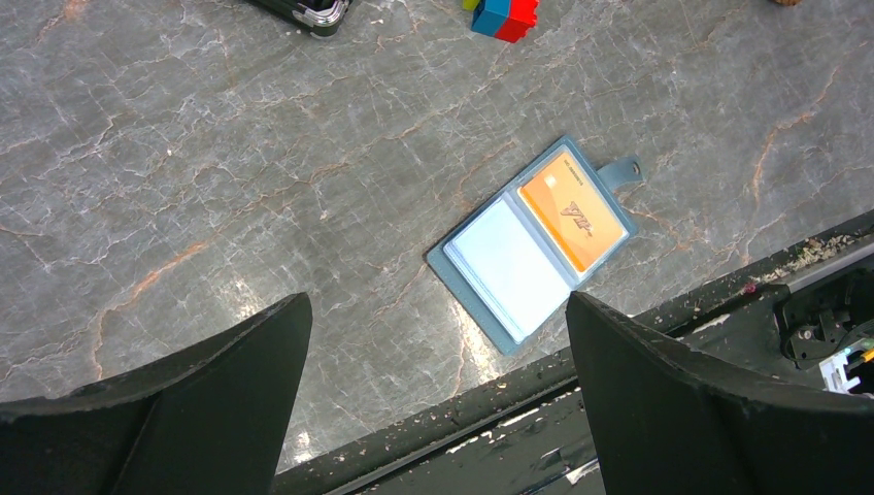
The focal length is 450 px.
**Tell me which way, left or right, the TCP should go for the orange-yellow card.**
Right.

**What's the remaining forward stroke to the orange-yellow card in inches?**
7.1 inches.

